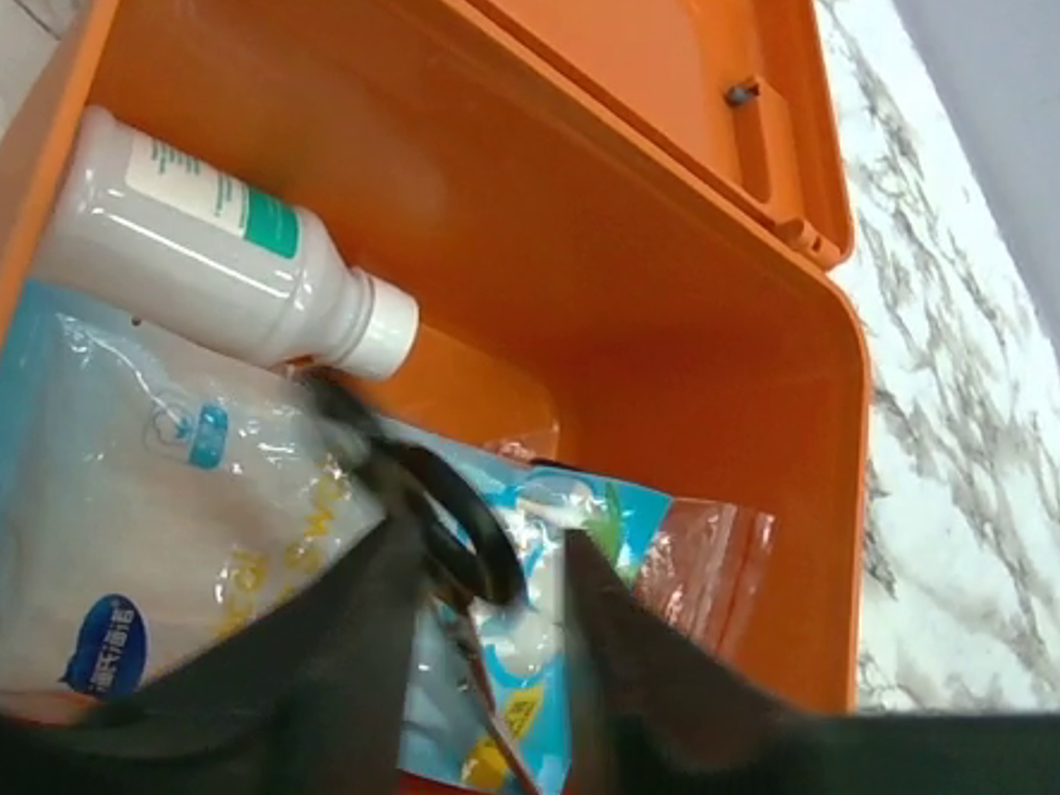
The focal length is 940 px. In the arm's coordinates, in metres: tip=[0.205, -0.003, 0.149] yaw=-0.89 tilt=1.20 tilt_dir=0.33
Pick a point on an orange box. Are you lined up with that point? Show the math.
Orange box: pixel (527, 65)
Spot straight below the gripper: (239, 573)
Offset right in the picture ≈ 0.023 m
Offset up in the picture ≈ 0.101 m
Picture right, in the arm's axes = (cos(yaw), sin(yaw)) = (cos(-0.89), sin(-0.89)) = (0.629, -0.777)
Picture up, in the arm's axes = (-sin(yaw), cos(yaw)) = (0.777, 0.629)
Move = offset right × picture right + offset up × picture up = 0.023 × (0.629, -0.777) + 0.101 × (0.777, 0.629) = (0.093, 0.046) m
New position = tip + move = (0.205, -0.003) + (0.093, 0.046) = (0.298, 0.043) m
Distance to move = √(0.093² + 0.046²) = 0.104 m
Lined up (within 0.02 m)? 0.104 ≥ 0.02, so no
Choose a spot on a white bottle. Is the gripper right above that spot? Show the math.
White bottle: pixel (156, 233)
Spot straight below the gripper: (239, 573)
Offset right in the picture ≈ -0.023 m
Offset up in the picture ≈ 0.078 m
Picture right, in the arm's axes = (cos(yaw), sin(yaw)) = (cos(-0.89), sin(-0.89)) = (0.629, -0.777)
Picture up, in the arm's axes = (-sin(yaw), cos(yaw)) = (0.777, 0.629)
Move = offset right × picture right + offset up × picture up = -0.023 × (0.629, -0.777) + 0.078 × (0.777, 0.629) = (0.046, 0.067) m
New position = tip + move = (0.205, -0.003) + (0.046, 0.067) = (0.251, 0.064) m
Distance to move = √(0.046² + 0.067²) = 0.081 m
Lined up (within 0.02 m)? 0.081 ≥ 0.02, so no
